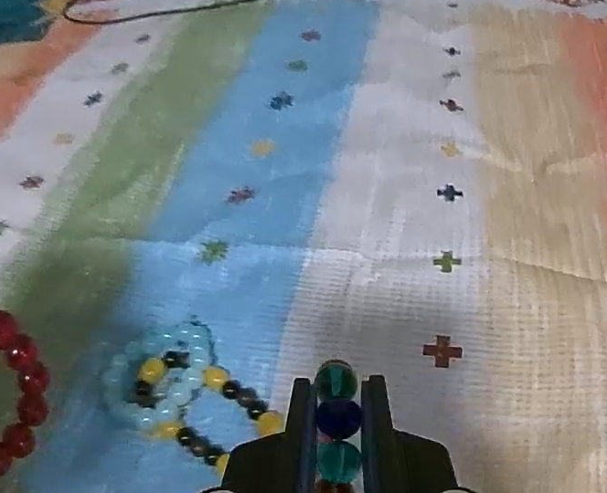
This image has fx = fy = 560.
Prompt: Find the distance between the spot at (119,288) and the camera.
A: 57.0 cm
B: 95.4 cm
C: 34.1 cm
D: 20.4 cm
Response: C

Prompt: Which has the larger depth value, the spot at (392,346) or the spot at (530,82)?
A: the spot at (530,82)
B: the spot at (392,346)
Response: A

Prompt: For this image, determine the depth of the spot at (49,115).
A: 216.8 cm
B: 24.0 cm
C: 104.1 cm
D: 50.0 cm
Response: D

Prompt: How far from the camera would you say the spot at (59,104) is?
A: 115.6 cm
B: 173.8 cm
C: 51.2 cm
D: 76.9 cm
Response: C

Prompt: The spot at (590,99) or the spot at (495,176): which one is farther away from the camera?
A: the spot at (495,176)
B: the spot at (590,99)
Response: B

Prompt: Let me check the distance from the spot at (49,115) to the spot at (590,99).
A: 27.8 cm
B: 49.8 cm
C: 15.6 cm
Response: B

